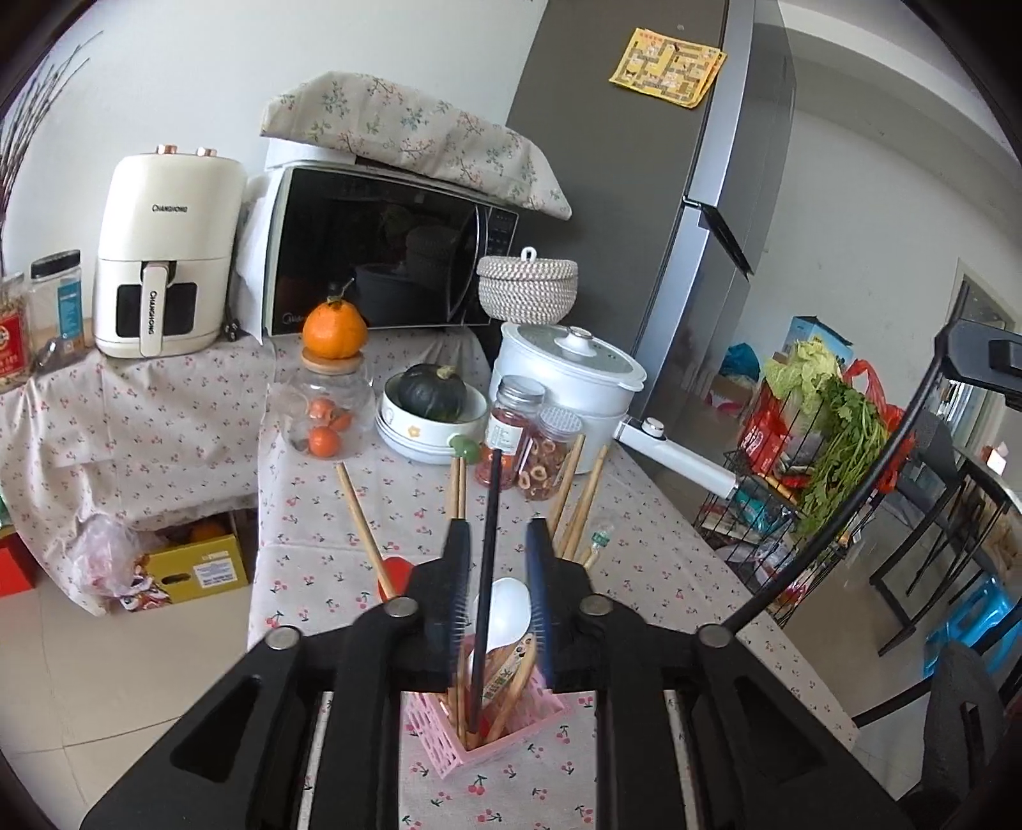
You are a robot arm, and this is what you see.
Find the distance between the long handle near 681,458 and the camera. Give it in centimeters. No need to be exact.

around 55 centimeters

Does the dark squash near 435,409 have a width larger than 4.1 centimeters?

yes

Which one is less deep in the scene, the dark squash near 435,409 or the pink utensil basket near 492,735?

the pink utensil basket

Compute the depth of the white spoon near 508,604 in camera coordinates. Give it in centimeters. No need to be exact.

around 21 centimeters

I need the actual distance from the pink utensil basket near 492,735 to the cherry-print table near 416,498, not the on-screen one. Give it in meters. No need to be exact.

around 0.33 meters

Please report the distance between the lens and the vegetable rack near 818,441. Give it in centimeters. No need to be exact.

around 47 centimeters

